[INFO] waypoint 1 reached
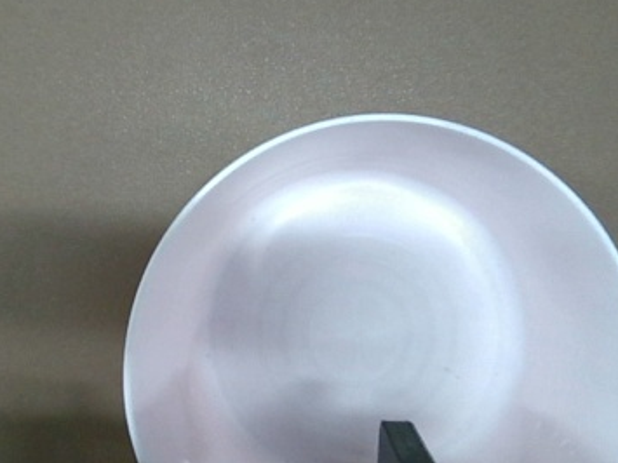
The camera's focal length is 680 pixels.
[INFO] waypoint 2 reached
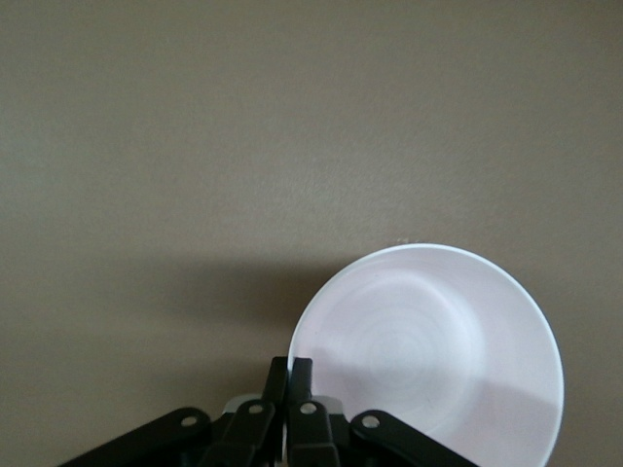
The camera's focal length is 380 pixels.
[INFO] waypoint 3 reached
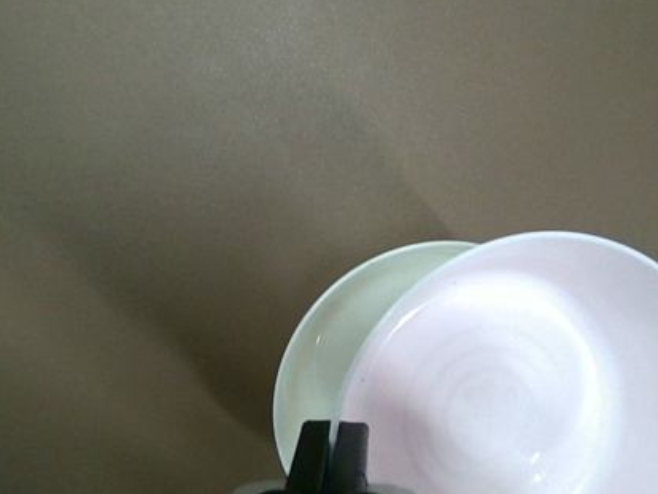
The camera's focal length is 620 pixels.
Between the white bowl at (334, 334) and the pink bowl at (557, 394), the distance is 0.088 metres.
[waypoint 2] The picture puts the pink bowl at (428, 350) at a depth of 0.192 metres.
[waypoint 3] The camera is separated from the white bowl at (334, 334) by 0.247 metres.
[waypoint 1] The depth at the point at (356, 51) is 0.191 metres.
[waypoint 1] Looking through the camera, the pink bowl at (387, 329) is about 0.199 metres away.
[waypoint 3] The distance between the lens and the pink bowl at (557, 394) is 0.198 metres.
